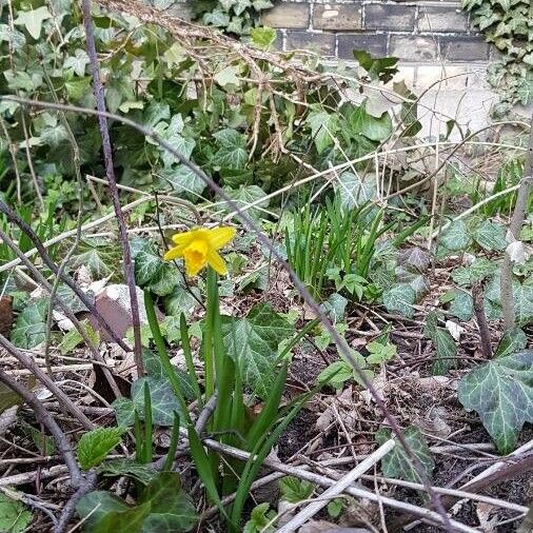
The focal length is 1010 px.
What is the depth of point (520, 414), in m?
1.118
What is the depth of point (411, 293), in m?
1.425
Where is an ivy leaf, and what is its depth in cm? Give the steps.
Location: (256, 344)
Edge pixels: (255, 392), (258, 303)
Size in pixels = √((258 - 255)² + (392 - 303)²) = 89 px
Physical size ≈ 10.1 cm
Distance = focal length · physical size / size in pixels = 1010 · 10.1 / 89 = 114.6 cm
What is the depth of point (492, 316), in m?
1.382
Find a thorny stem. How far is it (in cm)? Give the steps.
Location: (78, 221)
Edge pixels: (43, 66), (50, 373)
Size in pixels = √((50 - 43)² + (373 - 66)²) = 307 px
Physical size ≈ 36.1 cm
Distance = focal length · physical size / size in pixels = 1010 · 36.1 / 307 = 118.8 cm
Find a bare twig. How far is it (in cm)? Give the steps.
Location: (481, 320)
Edge pixels: (476, 283), (488, 358)
Size in pixels = √((488 - 476)² + (358 - 283)²) = 76 px
Physical size ≈ 8.8 cm
Distance = focal length · physical size / size in pixels = 1010 · 8.8 / 76 = 116.9 cm
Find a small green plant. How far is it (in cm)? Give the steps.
Location: (334, 247)
Edge pixels: (291, 264), (388, 224)
Size in pixels = √((388 - 291)² + (264 - 224)²) = 105 px
Physical size ≈ 15.3 cm
Distance = focal length · physical size / size in pixels = 1010 · 15.3 / 105 = 147.2 cm
